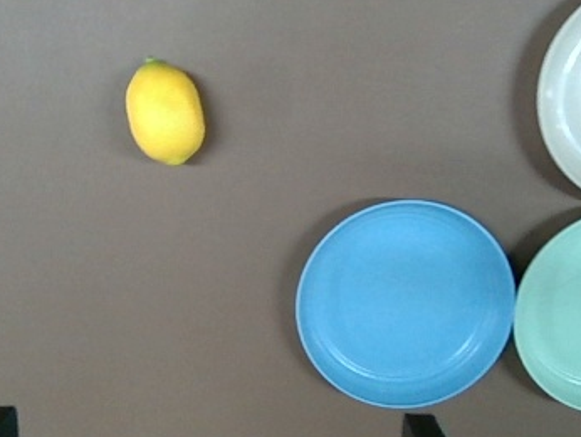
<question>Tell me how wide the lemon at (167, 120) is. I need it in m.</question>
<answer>0.061 m</answer>
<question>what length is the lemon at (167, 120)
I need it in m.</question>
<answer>0.091 m</answer>
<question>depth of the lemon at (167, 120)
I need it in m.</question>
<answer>0.532 m</answer>
